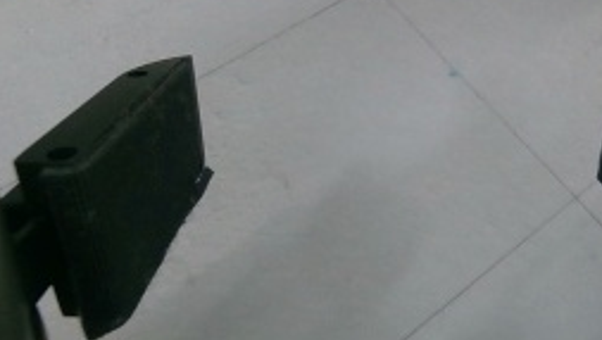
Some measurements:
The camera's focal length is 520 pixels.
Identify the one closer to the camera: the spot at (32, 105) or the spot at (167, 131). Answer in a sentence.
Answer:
Of the spot at (32, 105) and the spot at (167, 131), nearest the camera position is the spot at (167, 131).
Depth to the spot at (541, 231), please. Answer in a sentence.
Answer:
The camera's distance to the spot at (541, 231) comes out to 0.130 m.
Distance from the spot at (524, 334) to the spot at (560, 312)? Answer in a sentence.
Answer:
Between the spot at (560, 312) and the spot at (524, 334), the distance is 0.011 m.
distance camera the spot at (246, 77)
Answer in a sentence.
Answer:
The spot at (246, 77) is at a depth of 0.156 m.
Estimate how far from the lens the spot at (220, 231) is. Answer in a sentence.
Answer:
The distance from the camera to the spot at (220, 231) is 0.138 m.
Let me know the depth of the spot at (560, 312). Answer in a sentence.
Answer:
Relative to the camera, the spot at (560, 312) sits at a depth of 0.122 m.
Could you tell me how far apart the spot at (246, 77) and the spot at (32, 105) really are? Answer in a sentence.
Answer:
Going straight from the spot at (246, 77) to the spot at (32, 105) covers 0.061 m.
